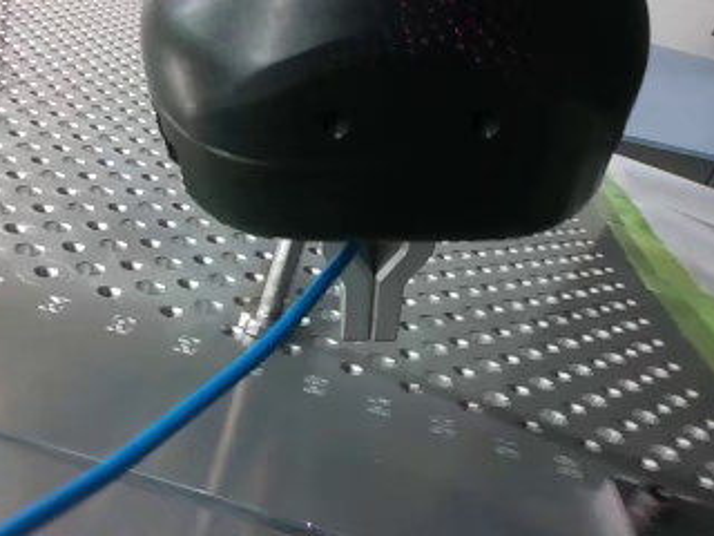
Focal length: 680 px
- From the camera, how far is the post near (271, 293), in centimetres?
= 21
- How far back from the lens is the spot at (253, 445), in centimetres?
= 17
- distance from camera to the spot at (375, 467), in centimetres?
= 18
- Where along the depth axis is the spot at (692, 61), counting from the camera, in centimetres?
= 122
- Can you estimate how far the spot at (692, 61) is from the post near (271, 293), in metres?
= 1.23
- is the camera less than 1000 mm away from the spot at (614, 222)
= Yes
